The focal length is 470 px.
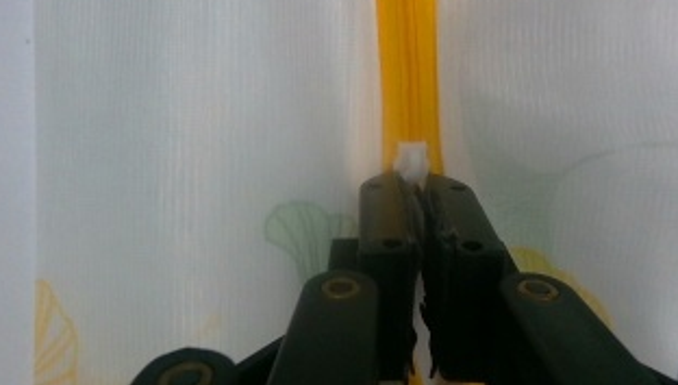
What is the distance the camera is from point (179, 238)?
0.126 m

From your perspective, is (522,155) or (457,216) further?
(522,155)

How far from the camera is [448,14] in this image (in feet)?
0.354

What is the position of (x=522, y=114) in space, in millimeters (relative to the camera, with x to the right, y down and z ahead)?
(50, -21, 125)

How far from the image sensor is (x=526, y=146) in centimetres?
12.5

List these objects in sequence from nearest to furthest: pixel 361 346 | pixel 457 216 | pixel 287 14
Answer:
1. pixel 361 346
2. pixel 457 216
3. pixel 287 14

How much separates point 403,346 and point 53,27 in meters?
0.115

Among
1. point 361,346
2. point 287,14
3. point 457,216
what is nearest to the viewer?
point 361,346

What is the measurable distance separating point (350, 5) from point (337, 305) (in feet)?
0.218

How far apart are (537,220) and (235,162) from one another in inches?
3.10

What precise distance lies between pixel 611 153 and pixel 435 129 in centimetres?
5.5

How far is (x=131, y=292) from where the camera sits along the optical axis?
12.8cm

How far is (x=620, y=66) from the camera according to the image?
122 mm

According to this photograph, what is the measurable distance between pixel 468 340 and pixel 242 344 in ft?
0.216

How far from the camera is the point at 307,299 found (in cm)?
6.8

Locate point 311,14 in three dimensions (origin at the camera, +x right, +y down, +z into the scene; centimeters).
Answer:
(-0.6, -3.9, 10.3)

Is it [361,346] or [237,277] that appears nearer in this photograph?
[361,346]

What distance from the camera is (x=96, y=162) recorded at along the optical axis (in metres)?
0.125

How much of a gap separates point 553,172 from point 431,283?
6.4 cm

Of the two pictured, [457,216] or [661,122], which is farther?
[661,122]

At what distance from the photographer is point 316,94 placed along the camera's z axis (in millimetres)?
104

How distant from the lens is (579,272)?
0.126 metres

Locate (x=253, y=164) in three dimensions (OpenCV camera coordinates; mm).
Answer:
(-19, -6, 109)
